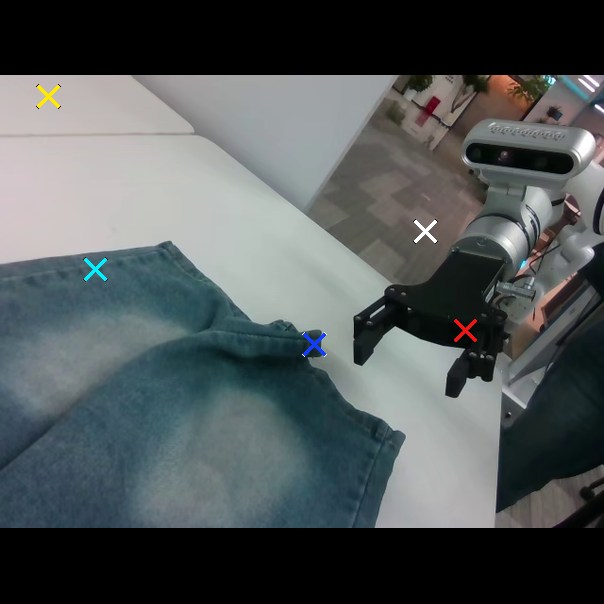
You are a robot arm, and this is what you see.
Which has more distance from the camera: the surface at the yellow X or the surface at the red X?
The surface at the yellow X.
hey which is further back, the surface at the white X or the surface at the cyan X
The surface at the white X.
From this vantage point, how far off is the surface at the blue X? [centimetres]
Approximately 46.6 cm.
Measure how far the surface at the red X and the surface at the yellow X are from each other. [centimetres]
Approximately 52.8 cm.
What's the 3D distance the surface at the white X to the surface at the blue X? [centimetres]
Approximately 329.5 cm.
